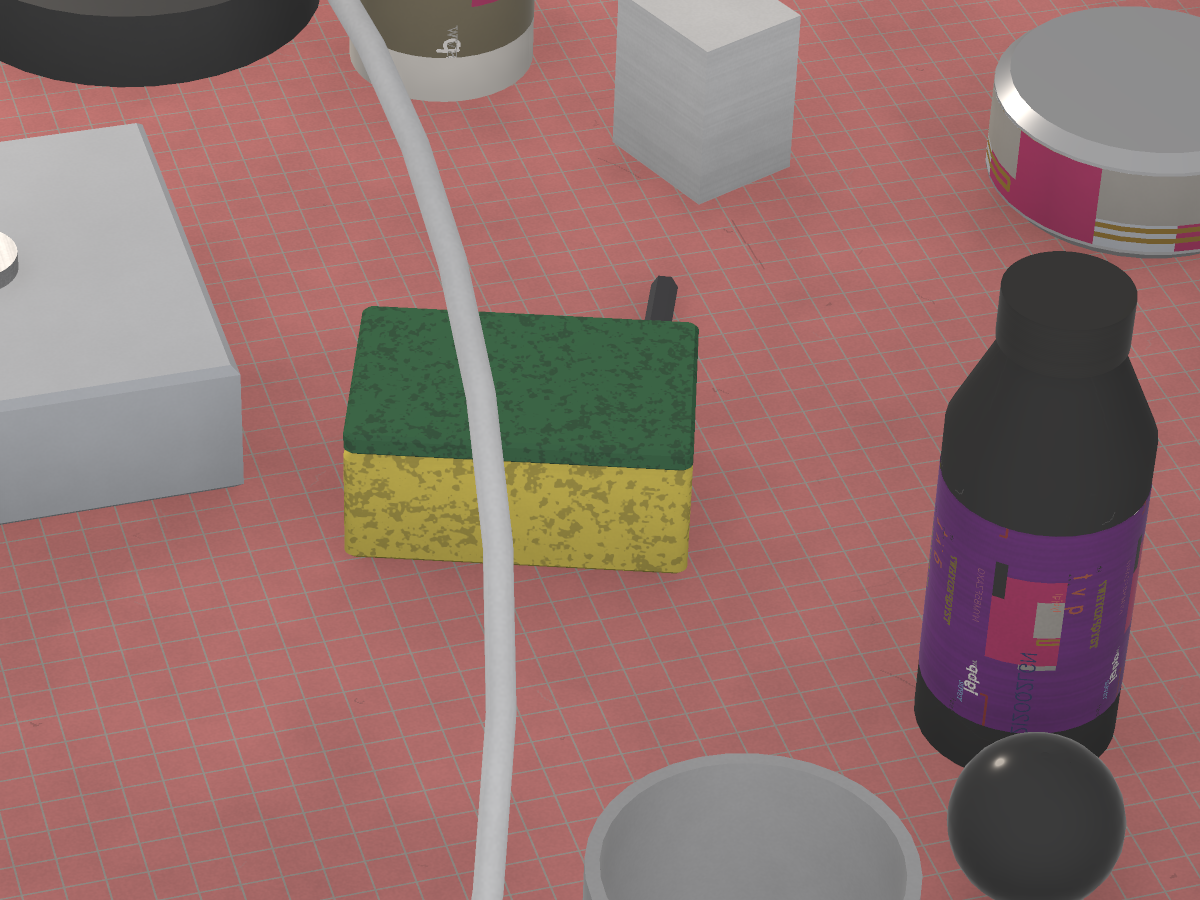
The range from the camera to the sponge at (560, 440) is 93.6 cm.
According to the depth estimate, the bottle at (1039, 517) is 85.5 cm from the camera.
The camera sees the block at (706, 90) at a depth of 106.6 cm.
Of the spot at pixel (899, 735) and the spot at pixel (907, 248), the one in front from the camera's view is the spot at pixel (899, 735).
